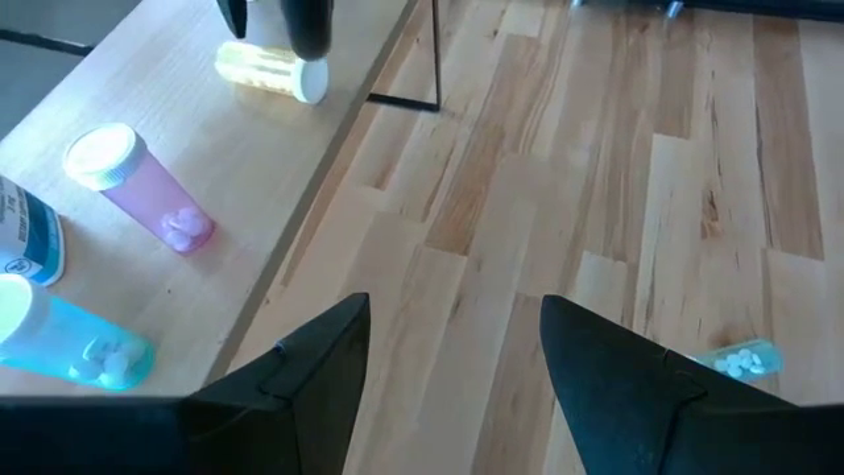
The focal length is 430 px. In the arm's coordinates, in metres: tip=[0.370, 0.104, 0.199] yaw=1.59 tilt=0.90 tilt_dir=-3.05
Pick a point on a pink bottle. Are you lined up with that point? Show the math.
Pink bottle: at (139, 189)
Spot straight below the gripper: (469, 431)
Offset right in the image ≈ -0.123 m
Offset up in the image ≈ 0.061 m
Image right, in the arm's axes = (cos(yaw), sin(yaw)) = (cos(1.59), sin(1.59)) = (-0.019, 1.000)
Image up, in the arm's axes = (-sin(yaw), cos(yaw)) = (-1.000, -0.019)
Move = offset right · image right + offset up · image up = -0.123 · (-0.019, 1.000) + 0.061 · (-1.000, -0.019) = (-0.059, -0.124) m
Goal = tip + move = (0.370, 0.104) + (-0.059, -0.124) = (0.311, -0.020) m
Length of the move = √((-0.059)² + (-0.124)²) = 0.137 m
Lined up (within 0.02 m)? 0.137 ≥ 0.02, so no
